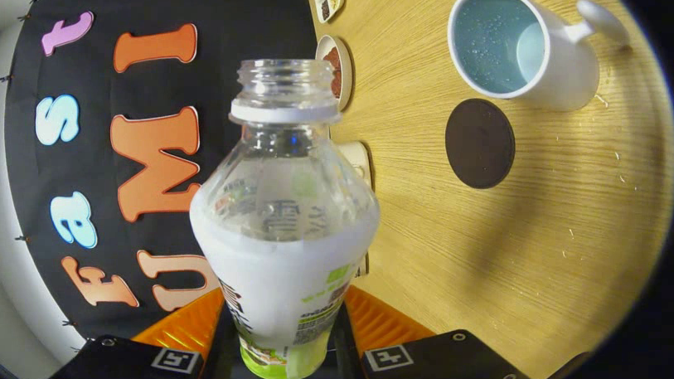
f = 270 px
Depth comparison of the spot at (112,322) and the round dark coaster seen at (479,143): the farther is the spot at (112,322).
Of the spot at (450,47) and the wooden table seen at (492,259), the one sitting further away is the wooden table seen at (492,259).
From the viewpoint of this photo, the spot at (192,128) is 63.9 centimeters away.
